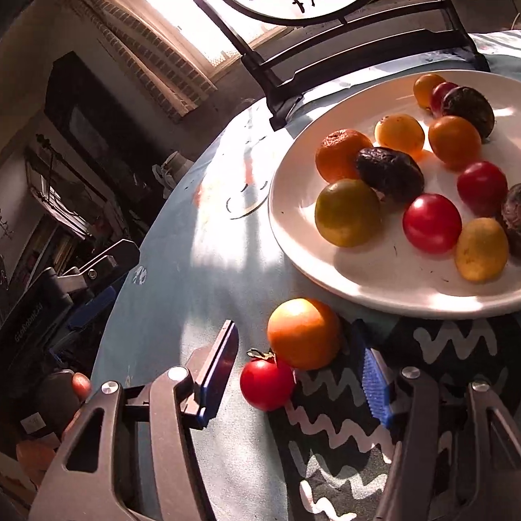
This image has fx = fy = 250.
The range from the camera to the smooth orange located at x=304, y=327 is one hundred twelve millimetres.
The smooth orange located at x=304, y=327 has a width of thirty-six millimetres.
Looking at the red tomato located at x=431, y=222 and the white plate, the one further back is the white plate.
